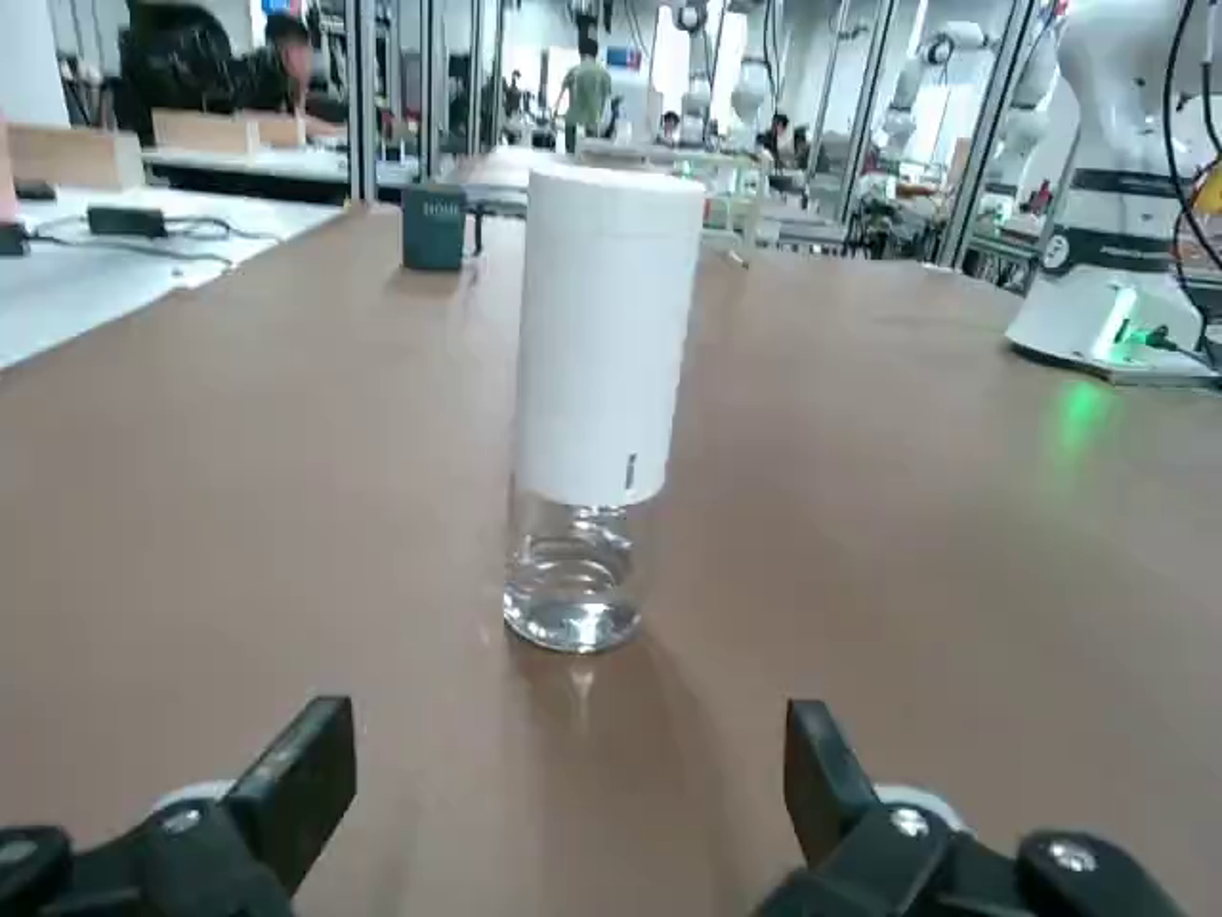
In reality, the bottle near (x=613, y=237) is 6cm wide.
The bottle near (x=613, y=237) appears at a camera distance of 23cm.
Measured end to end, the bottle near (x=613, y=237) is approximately 18cm.
